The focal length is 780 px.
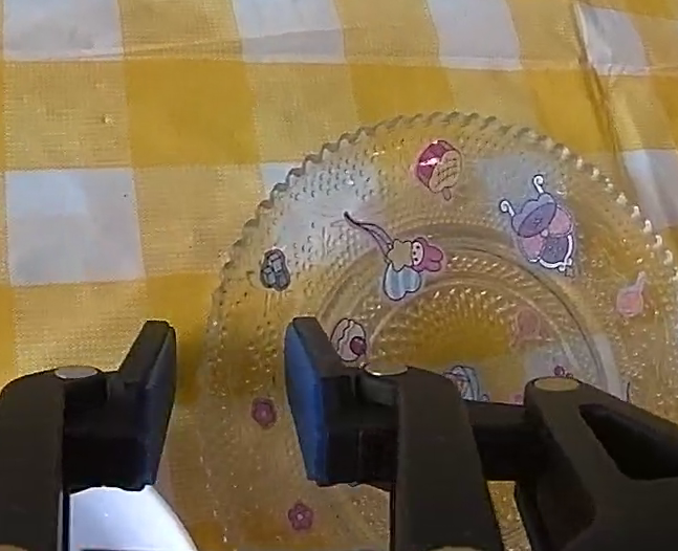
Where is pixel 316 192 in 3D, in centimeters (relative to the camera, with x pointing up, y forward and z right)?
(1.9, 18.2, -0.5)

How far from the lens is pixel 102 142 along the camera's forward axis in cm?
17.8

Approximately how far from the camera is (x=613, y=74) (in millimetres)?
255

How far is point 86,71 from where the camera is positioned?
0.181m

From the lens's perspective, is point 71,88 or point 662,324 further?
point 662,324

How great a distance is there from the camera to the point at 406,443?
0.089 m

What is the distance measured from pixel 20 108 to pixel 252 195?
0.197ft

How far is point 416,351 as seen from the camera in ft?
0.622

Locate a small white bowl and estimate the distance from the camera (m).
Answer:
(123, 523), 0.139 m

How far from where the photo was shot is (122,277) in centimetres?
17.1

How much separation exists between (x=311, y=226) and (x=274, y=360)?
0.033 meters

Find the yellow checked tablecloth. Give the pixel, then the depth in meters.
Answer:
(39, 83), 0.176 meters

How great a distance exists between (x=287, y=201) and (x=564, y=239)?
83mm

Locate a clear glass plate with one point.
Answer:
[479, 282]

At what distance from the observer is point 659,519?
7.0 cm

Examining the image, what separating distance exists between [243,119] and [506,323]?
3.40 inches

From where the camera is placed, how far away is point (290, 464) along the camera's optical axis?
6.52 inches

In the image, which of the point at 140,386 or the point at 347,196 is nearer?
the point at 140,386

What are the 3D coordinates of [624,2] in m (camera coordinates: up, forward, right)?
(0.099, 0.271, 0.111)

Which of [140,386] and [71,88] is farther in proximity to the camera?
[71,88]
